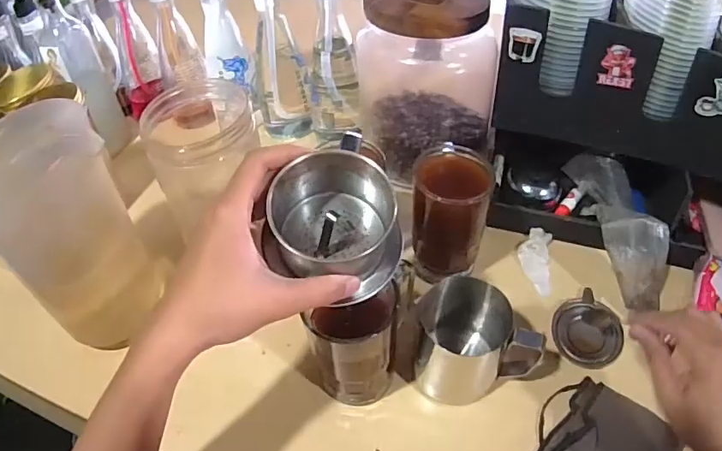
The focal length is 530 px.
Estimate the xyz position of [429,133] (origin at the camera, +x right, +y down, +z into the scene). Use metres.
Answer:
(0.074, -0.101, 0.565)

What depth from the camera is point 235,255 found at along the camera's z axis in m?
0.282

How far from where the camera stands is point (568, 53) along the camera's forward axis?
44.1 centimetres

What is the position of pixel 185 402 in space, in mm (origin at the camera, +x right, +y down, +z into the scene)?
(-159, 160, 440)

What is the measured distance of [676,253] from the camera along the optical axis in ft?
1.567

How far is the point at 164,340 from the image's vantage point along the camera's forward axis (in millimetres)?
273

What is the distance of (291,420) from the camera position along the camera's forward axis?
0.424m

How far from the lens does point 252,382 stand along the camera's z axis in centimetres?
44.9

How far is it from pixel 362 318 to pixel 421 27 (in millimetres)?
262

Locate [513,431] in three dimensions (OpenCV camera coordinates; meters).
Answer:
(0.131, 0.172, 0.407)

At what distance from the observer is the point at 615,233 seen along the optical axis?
0.448m

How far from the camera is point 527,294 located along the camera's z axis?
1.623 feet

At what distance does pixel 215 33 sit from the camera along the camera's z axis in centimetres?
59.9
